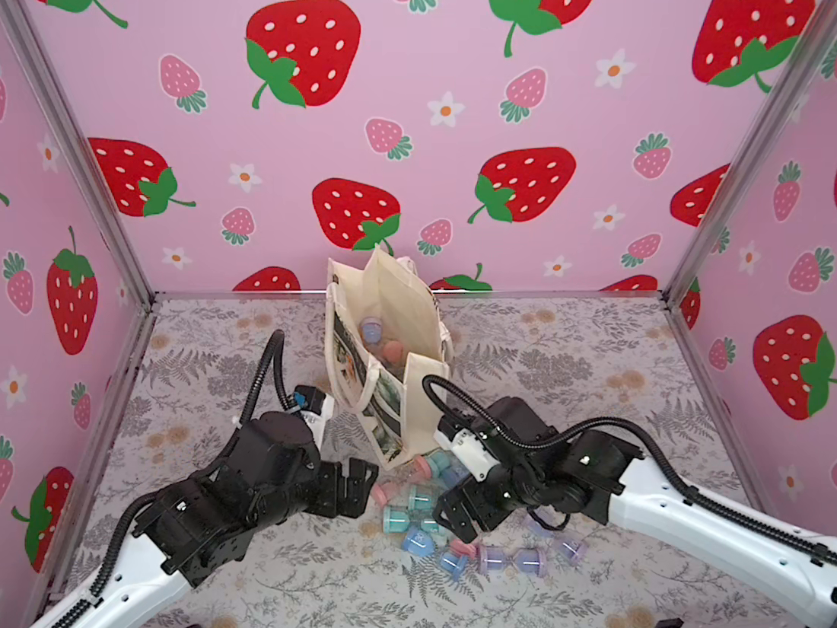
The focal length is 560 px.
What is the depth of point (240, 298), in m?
1.232
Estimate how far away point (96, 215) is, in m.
1.061
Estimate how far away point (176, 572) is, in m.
0.469
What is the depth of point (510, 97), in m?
0.939
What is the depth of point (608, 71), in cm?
90.6
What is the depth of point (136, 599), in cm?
45.3
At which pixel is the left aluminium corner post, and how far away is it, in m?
(17, 11), 0.799 m
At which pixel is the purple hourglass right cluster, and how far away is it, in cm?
(583, 556), 85.8 cm
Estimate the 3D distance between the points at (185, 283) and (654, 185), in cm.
99.7
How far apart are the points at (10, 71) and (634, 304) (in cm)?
122.7
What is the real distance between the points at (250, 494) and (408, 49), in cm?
72.7
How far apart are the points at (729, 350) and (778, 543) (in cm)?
74.9
